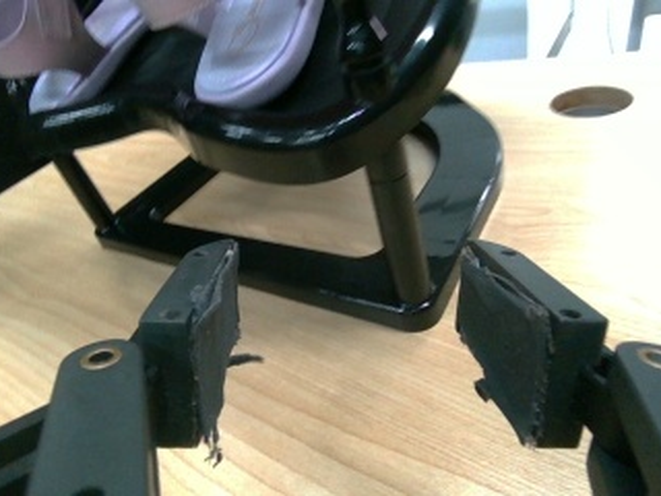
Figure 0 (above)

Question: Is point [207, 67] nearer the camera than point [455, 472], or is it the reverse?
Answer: Point [455, 472]

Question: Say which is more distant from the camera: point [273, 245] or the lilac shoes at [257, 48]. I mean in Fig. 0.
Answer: Point [273, 245]

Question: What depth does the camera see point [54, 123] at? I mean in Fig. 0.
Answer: 23.4 cm

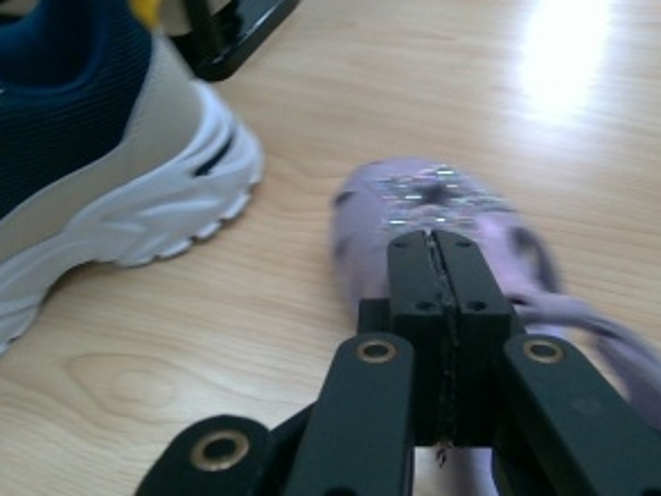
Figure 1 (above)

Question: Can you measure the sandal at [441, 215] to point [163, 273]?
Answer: 12.1 cm

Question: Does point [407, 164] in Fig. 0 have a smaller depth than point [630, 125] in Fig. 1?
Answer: Yep

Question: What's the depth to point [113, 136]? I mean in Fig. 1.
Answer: 17.9 cm

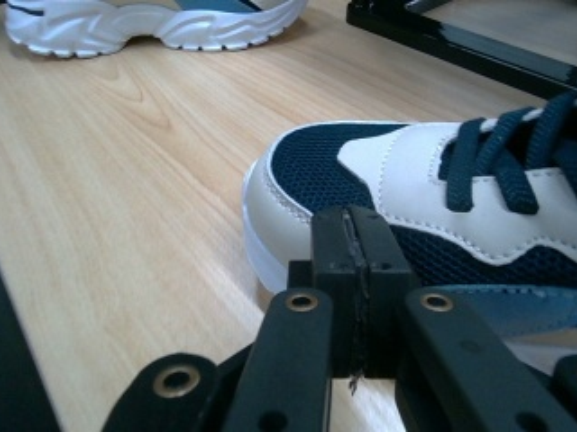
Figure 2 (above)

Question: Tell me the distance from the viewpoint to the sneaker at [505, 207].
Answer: 11.1 cm

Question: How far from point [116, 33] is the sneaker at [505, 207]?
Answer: 29.4 cm

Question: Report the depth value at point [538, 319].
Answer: 8.8 cm

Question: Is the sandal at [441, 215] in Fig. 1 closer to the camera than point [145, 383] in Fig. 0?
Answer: Nope

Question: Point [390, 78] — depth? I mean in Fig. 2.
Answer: 25.6 cm

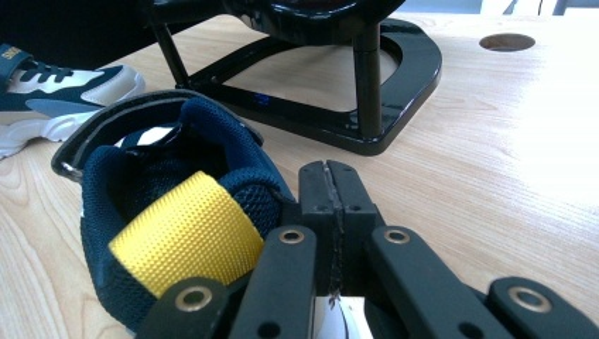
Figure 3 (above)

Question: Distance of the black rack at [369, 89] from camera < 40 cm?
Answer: Yep

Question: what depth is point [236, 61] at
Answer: 39.4 cm

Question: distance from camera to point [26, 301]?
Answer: 18.5 cm

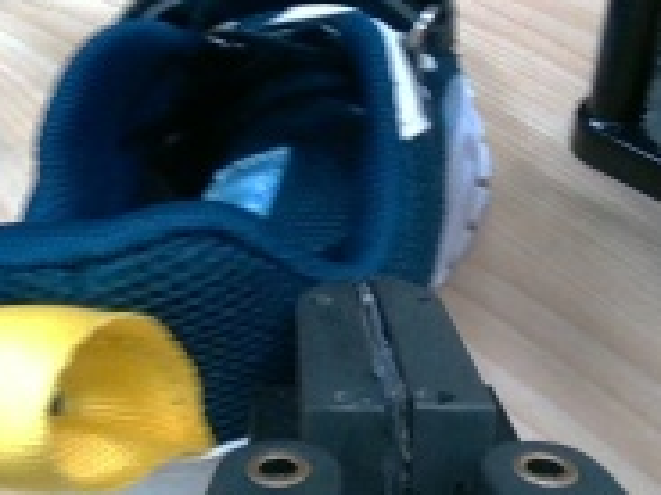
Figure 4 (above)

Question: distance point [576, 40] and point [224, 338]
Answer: 22.4 cm

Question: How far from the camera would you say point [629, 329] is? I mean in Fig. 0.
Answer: 17.9 cm

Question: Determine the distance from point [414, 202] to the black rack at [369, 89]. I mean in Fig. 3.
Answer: 7.7 cm

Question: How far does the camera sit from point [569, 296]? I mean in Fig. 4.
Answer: 20.7 cm

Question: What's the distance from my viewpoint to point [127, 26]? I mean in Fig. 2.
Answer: 29.1 cm

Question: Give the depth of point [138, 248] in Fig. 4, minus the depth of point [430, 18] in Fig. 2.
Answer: -17.7 cm

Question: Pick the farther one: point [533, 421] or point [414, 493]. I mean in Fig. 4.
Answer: Point [533, 421]

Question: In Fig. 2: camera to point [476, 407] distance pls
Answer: 4.7 cm

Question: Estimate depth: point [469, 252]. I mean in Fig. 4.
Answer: 22.1 cm

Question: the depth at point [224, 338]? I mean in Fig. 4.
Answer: 10.4 cm

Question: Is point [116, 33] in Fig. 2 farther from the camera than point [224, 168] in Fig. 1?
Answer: Yep

